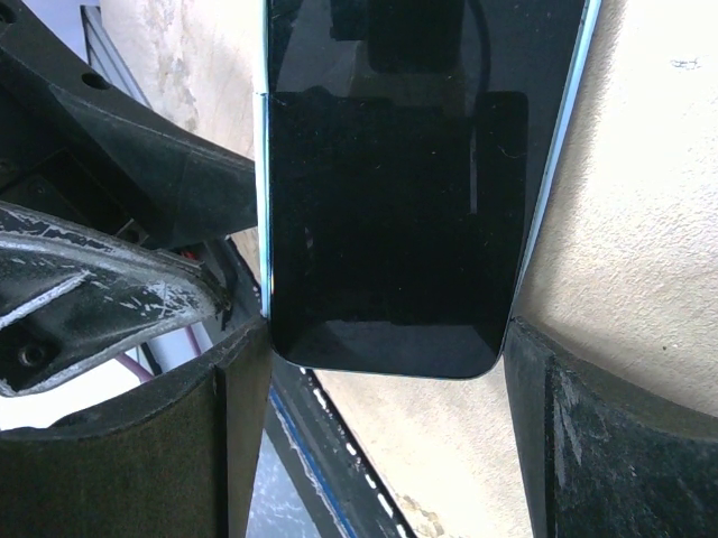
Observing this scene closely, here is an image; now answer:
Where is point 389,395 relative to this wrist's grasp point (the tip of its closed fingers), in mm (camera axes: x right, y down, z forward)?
(6, 43, 85)

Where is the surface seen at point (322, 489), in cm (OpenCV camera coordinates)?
(-2.4, 14.5, 32.0)

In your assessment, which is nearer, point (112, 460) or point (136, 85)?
point (112, 460)

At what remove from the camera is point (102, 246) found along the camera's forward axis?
0.421 ft

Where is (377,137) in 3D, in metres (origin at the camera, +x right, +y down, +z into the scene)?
(0.005, -0.033, 0.122)

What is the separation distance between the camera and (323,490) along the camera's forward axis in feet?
1.052

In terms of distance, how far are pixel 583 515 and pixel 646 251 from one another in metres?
0.065

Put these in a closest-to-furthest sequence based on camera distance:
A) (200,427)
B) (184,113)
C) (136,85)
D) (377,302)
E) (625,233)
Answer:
(200,427) → (625,233) → (377,302) → (184,113) → (136,85)

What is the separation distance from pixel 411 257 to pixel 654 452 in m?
0.081

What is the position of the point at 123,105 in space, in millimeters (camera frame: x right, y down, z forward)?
(-77, -54, 167)

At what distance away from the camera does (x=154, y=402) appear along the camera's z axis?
0.084 metres

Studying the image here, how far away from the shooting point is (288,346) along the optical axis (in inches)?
5.84

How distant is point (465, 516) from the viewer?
20.7cm

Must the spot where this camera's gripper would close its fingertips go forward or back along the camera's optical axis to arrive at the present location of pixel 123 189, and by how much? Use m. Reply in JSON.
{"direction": "forward", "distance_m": 0.031}

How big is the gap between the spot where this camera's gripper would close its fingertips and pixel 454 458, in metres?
0.088

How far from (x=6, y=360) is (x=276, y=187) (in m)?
0.101

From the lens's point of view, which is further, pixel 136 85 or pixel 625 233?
pixel 136 85

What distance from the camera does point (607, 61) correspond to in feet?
0.364

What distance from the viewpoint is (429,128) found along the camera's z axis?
0.393ft

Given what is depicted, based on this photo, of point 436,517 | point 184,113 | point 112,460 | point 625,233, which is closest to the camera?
point 112,460

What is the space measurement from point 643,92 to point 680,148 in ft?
0.050

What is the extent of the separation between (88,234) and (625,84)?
13.7cm

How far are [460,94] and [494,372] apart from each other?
0.098m

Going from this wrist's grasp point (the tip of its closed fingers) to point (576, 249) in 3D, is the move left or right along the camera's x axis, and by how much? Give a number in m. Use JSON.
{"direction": "right", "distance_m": 0.050}

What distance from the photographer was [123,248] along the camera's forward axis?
5.07 inches

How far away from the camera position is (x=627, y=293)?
0.121 m

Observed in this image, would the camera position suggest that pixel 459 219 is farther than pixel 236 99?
No
